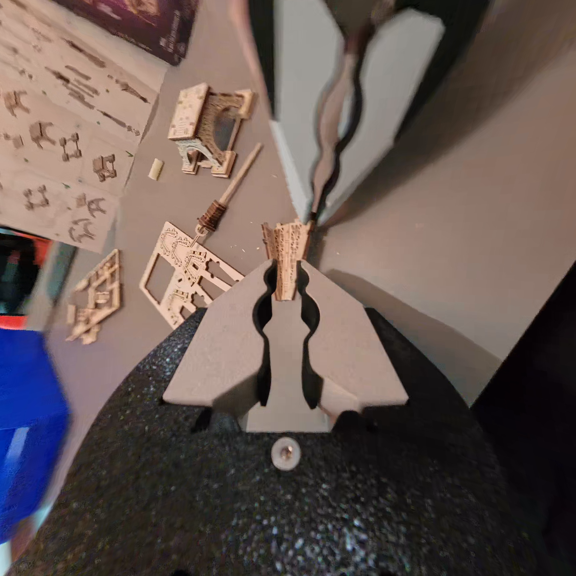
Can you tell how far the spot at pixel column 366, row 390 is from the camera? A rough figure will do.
about 0.07 metres

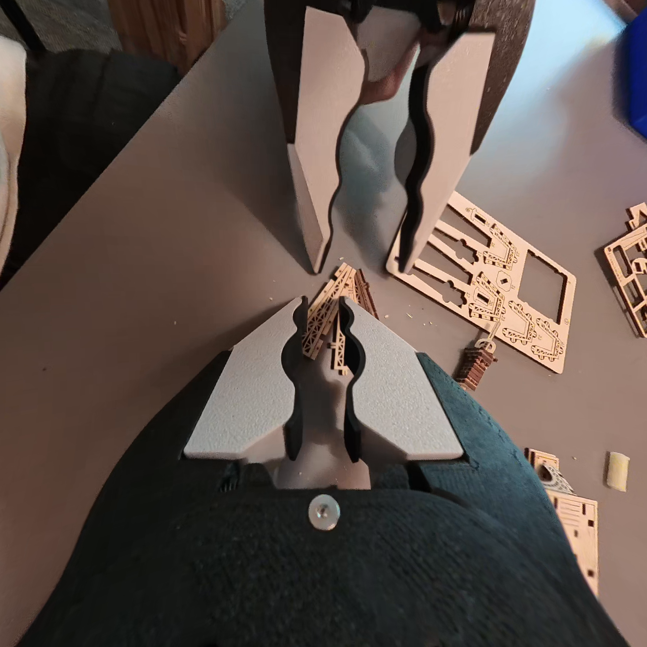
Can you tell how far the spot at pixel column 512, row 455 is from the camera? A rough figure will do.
about 0.06 metres

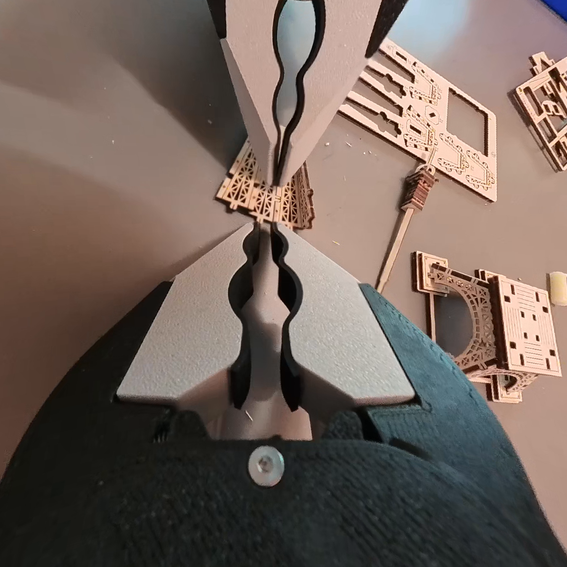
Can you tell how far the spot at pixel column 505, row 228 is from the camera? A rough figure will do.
about 0.25 metres

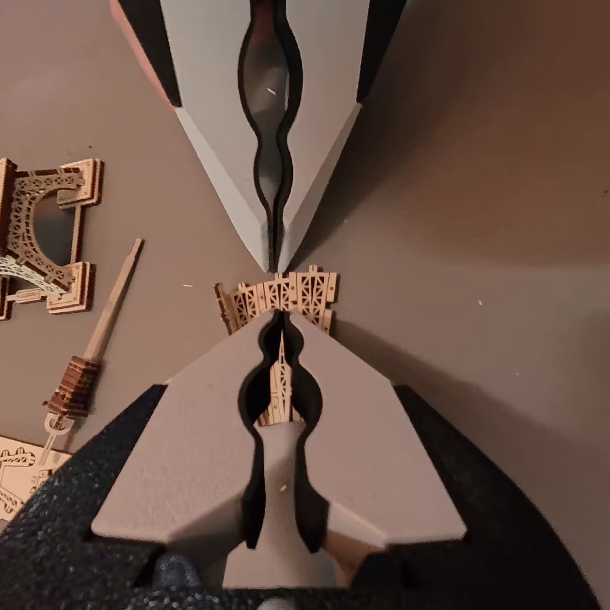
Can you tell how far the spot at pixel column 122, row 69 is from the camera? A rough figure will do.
about 0.23 metres

